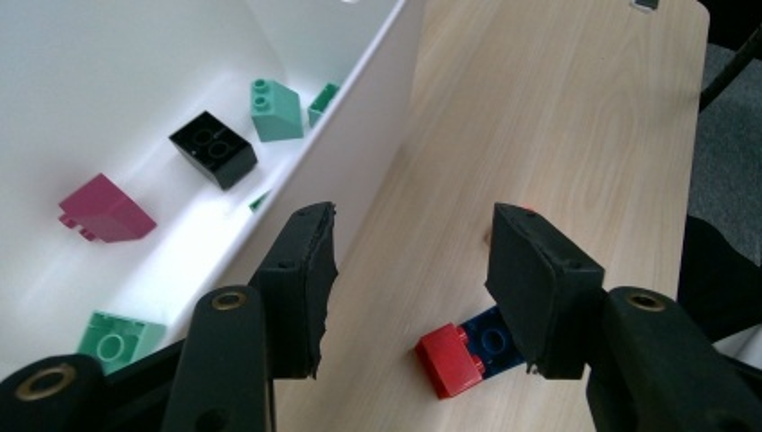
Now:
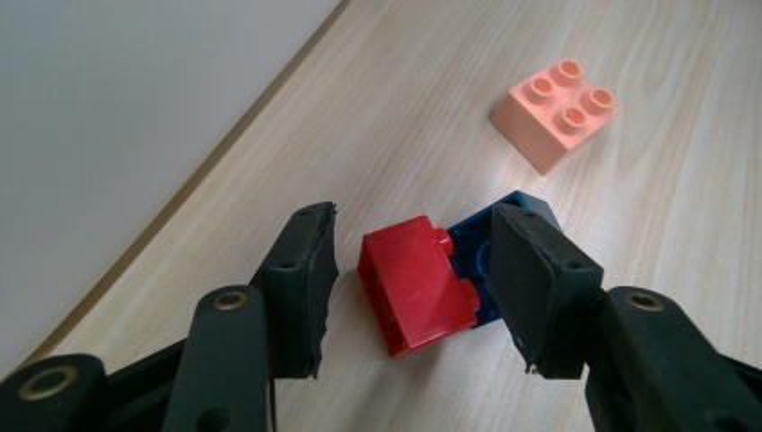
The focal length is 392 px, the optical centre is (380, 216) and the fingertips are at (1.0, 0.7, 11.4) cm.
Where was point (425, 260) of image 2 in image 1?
[453, 349]
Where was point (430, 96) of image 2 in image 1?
[445, 228]
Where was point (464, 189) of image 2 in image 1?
[472, 291]
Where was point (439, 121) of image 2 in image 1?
[452, 246]
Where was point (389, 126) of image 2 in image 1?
[422, 253]
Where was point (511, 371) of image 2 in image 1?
[509, 402]
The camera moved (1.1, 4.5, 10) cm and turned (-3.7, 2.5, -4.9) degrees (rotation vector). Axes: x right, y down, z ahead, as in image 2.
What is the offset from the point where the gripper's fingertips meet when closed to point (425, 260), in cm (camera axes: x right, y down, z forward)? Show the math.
Match in image 1: (453, 349)
Lens distortion: small
Corrected for the turn = (453, 349) rotated by (3.7, -2.5, 4.9) degrees = (424, 325)
Parallax in y = 325 - 260 = 65 px
Pixels from centre = 325 - 216 = 109 px
Depth = (focal length × move down - pixels from centre × move ahead) / parallax = (392 × 4.5 - 109 × 10) / 65 = (1764 - 1090) / 65 = 674 / 65 = 10.4 cm
Right of the camera = (x - centre x) × depth / focal length = (425 - 380) × 10.4 / 392 = 1.2 cm
Down from the camera = (y - centre y) × depth / focal length = (260 - 216) × 10.4 / 392 = 1.2 cm
Offset = (right, down, depth) - fingertips = (1.2, 1.2, 10.4) - (1.0, 0.7, 11.4) = (0.2, 0.5, -1.0) cm
Would the fingertips close on that exact spot? yes
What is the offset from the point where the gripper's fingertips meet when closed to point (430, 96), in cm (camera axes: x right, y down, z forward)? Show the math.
Match in image 1: (445, 228)
Lens distortion: small
Corrected for the turn = (445, 228) rotated by (3.7, -2.5, 4.9) degrees = (427, 207)
Parallax in y = 207 - 96 = 111 px
Pixels from centre = 207 - 216 = -9 px
Depth = (focal length × move down - pixels from centre × move ahead) / parallax = (392 × 4.5 - (-9) × 10) / 111 = (1764 - (-90)) / 111 = 1854 / 111 = 16.7 cm
Right of the camera = (x - centre x) × depth / focal length = (430 - 380) × 16.7 / 392 = 2.1 cm
Down from the camera = (y - centre y) × depth / focal length = (96 - 216) × 16.7 / 392 = -5.1 cm
Offset = (right, down, depth) - fingertips = (2.1, -5.1, 16.7) - (1.0, 0.7, 11.4) = (1.1, -5.8, 5.3) cm
Would the fingertips close on that exact spot? no
